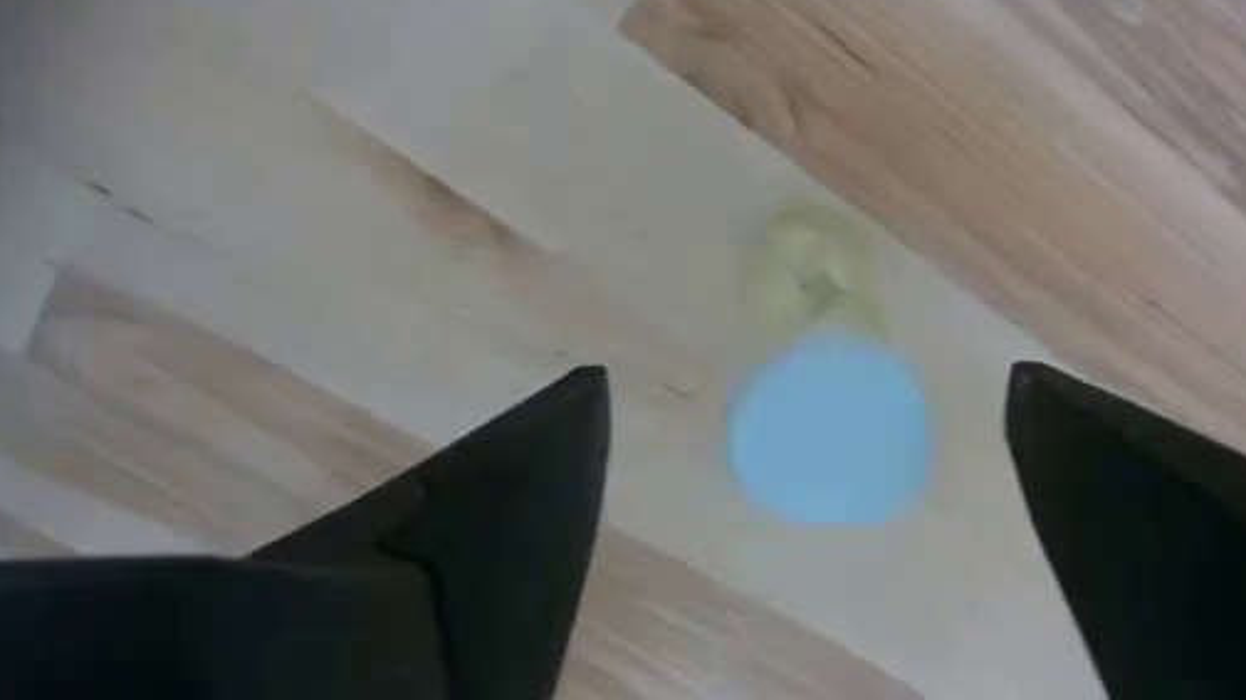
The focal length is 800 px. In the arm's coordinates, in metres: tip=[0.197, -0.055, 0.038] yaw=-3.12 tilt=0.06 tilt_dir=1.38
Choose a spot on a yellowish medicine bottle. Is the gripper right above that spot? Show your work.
Yellowish medicine bottle: at (831, 426)
Spot straight below the gripper: (808, 402)
Offset right in the image ≈ 0.002 m
Offset up in the image ≈ 0.003 m
Image right, in the arm's axes = (cos(yaw), sin(yaw)) = (cos(-3.12), sin(-3.12)) = (-1.000, -0.022)
Image up, in the arm's axes = (-sin(yaw), cos(yaw)) = (0.022, -1.000)
Move = offset right * image right + offset up * image up = 0.002 * (-1.000, -0.022) + 0.003 * (0.022, -1.000) = (-0.002, -0.003) m
Goal = tip + move = (0.197, -0.055) + (-0.002, -0.003) = (0.195, -0.058) m
Length of the move = sqrt((-0.002)^2 + (-0.003)^2) = 0.004 m
Lined up (within 0.02 m)? 0.004 < 0.02, so yes
